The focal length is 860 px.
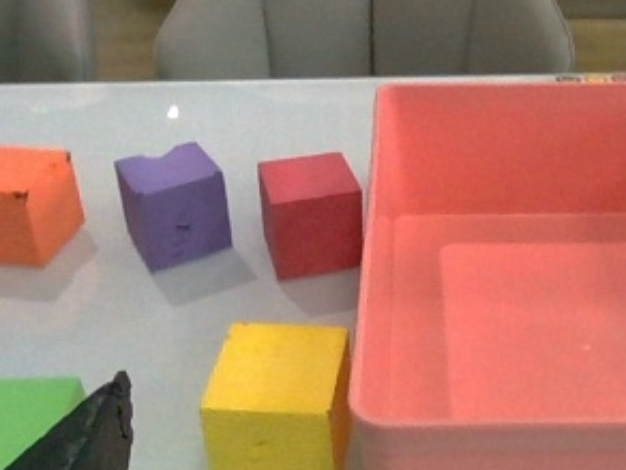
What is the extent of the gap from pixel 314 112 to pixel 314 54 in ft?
0.934

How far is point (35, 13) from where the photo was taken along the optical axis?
102.3cm

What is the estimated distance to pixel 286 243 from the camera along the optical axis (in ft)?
1.846

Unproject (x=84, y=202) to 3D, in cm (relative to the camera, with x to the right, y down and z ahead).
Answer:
(-17.8, -2.6, 68.7)

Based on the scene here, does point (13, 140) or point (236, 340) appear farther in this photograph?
point (13, 140)

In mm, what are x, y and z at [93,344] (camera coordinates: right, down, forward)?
(-134, 67, 538)

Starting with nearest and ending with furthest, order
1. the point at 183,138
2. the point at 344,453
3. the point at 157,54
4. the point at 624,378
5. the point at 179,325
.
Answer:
the point at 344,453 → the point at 624,378 → the point at 179,325 → the point at 183,138 → the point at 157,54

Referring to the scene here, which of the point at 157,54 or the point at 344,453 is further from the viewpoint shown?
the point at 157,54

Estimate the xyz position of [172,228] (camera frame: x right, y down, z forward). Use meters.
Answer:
(-0.094, -0.005, 0.586)

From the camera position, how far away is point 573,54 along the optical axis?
0.974 metres

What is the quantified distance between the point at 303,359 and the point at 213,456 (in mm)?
61

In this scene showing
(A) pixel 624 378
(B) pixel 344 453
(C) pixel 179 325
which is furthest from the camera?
(C) pixel 179 325

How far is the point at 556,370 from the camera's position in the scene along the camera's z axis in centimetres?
48.8

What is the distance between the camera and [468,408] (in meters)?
0.469

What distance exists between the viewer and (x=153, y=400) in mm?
492

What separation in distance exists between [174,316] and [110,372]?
0.195 ft

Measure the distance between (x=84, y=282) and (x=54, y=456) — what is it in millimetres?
526

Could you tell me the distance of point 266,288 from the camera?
57.5cm

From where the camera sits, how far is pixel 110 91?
0.881 m

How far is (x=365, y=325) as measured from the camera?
0.373m

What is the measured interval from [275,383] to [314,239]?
179 millimetres

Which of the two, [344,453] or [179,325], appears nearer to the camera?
[344,453]

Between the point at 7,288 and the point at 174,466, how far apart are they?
0.708 ft
